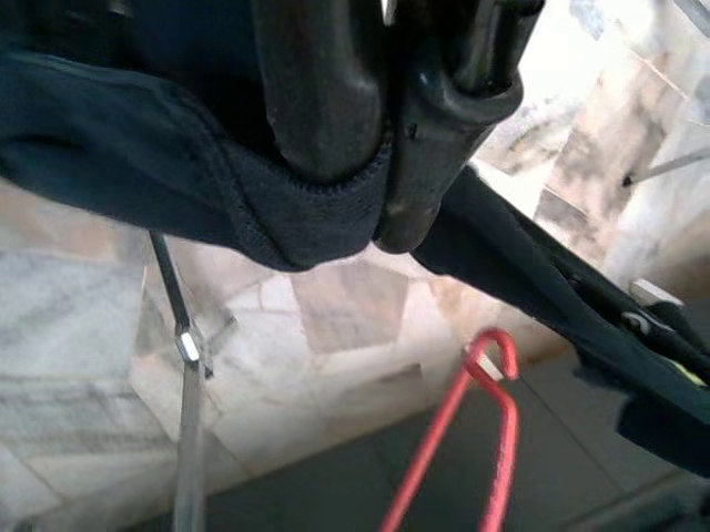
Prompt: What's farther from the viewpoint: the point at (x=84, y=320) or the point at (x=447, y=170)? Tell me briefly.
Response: It would be the point at (x=84, y=320).

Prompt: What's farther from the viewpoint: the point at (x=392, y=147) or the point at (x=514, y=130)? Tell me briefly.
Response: It would be the point at (x=514, y=130).

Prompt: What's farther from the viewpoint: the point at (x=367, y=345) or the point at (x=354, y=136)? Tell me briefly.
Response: It would be the point at (x=367, y=345).

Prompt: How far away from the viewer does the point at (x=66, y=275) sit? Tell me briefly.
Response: 30.2 inches from the camera.

